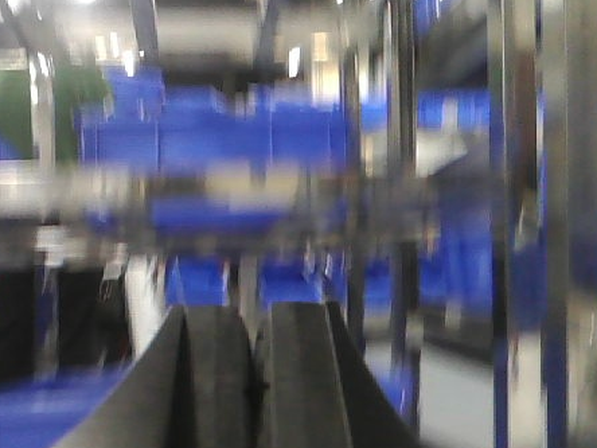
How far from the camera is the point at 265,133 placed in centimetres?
117.3

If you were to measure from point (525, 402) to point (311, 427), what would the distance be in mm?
778

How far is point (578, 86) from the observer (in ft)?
2.41

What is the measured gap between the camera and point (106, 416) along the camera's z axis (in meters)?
0.08

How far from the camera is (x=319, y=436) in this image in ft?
0.27

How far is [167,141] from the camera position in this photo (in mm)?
1147

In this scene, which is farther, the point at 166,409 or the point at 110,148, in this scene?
the point at 110,148

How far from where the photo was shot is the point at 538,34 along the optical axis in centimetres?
76.4

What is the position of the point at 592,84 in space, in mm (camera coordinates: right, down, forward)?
(310, -149, 726)

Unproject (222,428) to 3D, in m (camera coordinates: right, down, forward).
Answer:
(-0.010, 0.026, 0.086)

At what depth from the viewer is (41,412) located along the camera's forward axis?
74.9 centimetres

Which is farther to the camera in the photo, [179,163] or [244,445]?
[179,163]

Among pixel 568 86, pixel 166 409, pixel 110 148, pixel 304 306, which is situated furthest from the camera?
pixel 110 148

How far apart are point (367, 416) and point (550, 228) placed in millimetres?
774

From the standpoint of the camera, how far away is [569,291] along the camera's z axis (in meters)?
0.76

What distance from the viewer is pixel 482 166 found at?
2.608 feet

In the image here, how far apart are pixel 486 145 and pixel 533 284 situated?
0.17 meters

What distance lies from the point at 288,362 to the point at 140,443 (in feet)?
0.09

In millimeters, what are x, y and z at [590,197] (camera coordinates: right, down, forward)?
(311, -30, 742)

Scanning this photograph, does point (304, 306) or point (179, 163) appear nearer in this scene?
point (304, 306)

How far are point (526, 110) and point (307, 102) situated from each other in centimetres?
43.0

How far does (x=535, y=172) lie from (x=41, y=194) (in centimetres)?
56.2

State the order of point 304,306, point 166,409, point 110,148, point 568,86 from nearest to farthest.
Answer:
point 166,409 < point 304,306 < point 568,86 < point 110,148
